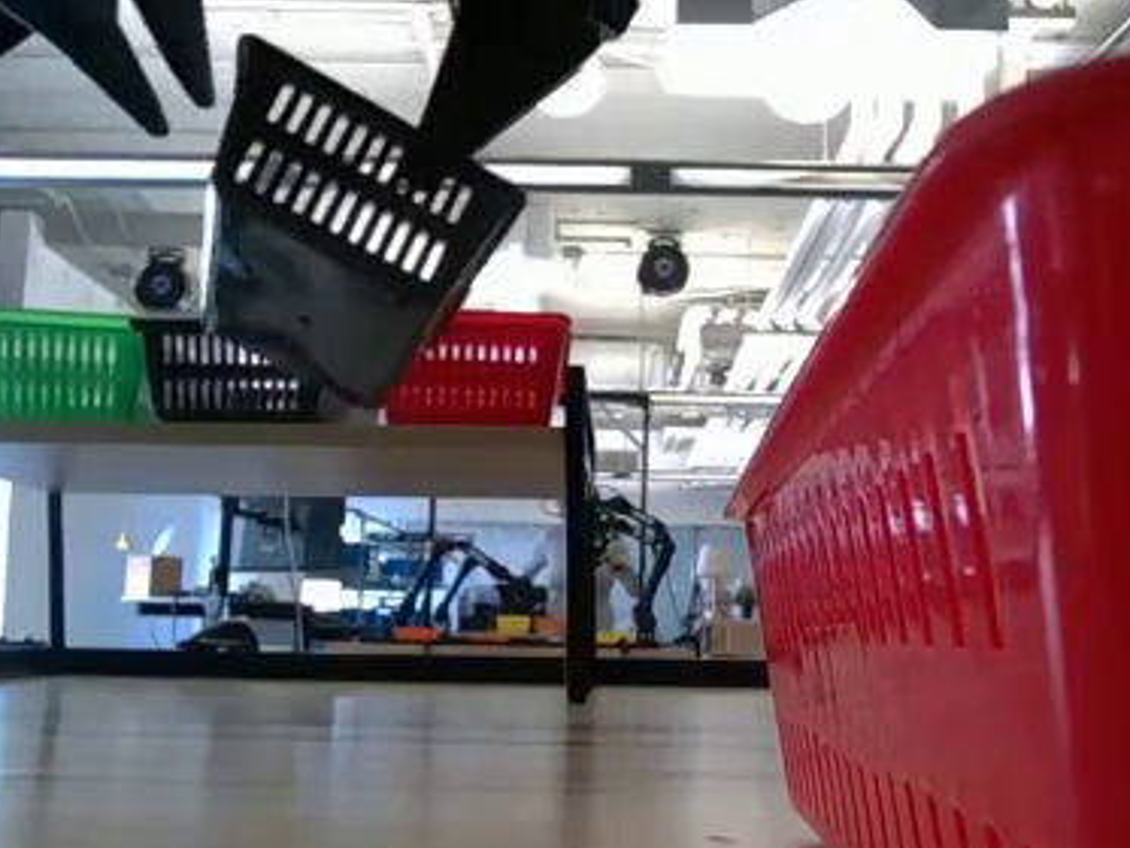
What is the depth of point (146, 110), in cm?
41.7
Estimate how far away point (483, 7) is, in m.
0.34
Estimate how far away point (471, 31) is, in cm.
33.9
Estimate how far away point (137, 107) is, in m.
0.41
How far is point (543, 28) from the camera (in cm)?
34.1
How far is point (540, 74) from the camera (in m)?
0.34
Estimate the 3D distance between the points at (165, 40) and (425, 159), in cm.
13.3
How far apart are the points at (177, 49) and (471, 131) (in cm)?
14.2
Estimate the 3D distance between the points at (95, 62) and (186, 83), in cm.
3.7
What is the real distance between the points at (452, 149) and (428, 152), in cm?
0.9
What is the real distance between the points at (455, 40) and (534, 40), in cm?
2.7
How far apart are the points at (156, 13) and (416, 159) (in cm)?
13.4
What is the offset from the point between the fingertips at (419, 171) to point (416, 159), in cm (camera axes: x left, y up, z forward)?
0.0, 0.2, -0.6
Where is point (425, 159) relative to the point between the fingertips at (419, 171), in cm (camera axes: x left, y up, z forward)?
-0.3, 0.2, -0.6
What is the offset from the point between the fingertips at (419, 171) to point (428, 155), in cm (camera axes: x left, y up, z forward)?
-0.5, 0.3, -0.6
